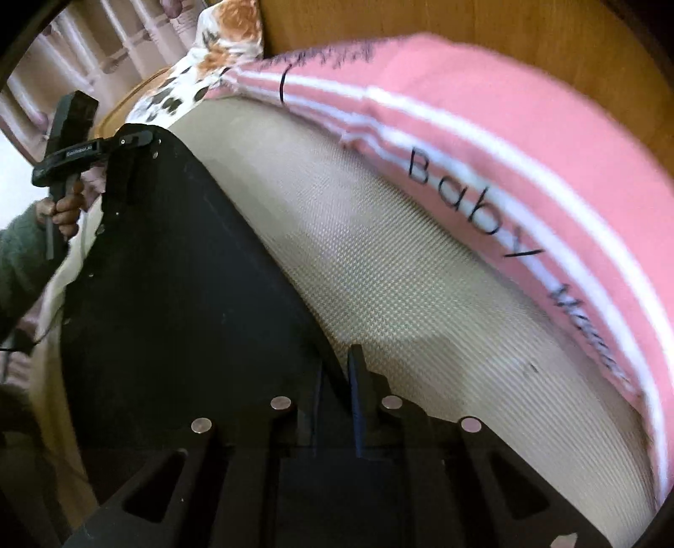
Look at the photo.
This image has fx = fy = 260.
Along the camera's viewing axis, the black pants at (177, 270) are 19.6 centimetres out.
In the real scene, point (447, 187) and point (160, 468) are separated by 19.5 centimetres, point to point.
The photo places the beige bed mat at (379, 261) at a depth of 17.7 centimetres.
